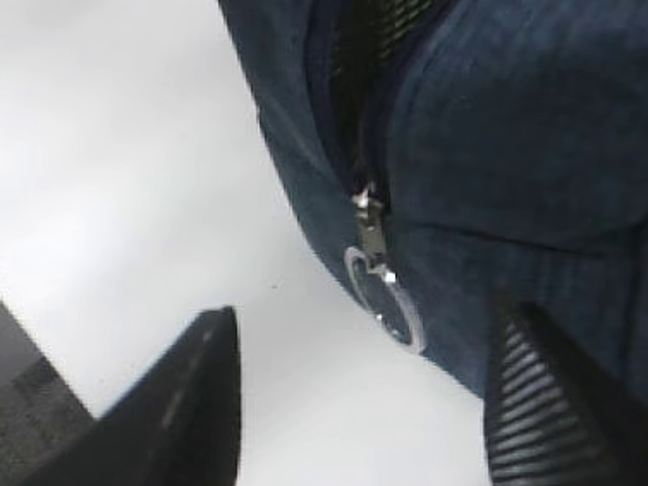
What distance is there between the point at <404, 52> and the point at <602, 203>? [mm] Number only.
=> 45
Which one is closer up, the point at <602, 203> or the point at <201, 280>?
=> point at <602, 203>
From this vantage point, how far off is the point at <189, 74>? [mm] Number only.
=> 386
